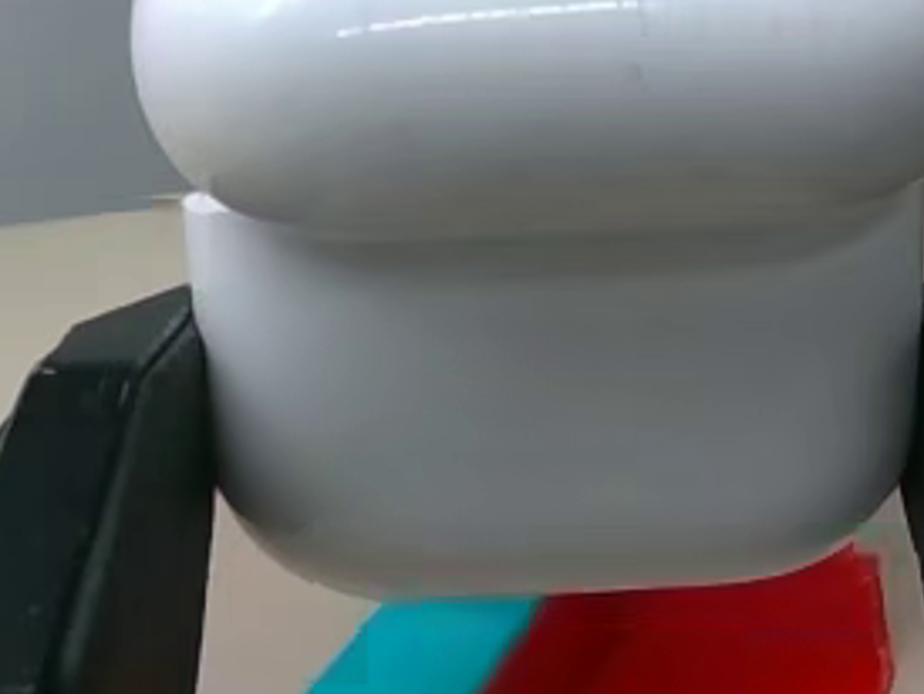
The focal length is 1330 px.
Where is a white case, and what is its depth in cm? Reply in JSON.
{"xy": [561, 149], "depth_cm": 7.3}
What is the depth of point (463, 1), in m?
0.072
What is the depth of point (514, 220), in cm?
7.7
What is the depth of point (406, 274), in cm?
8.3
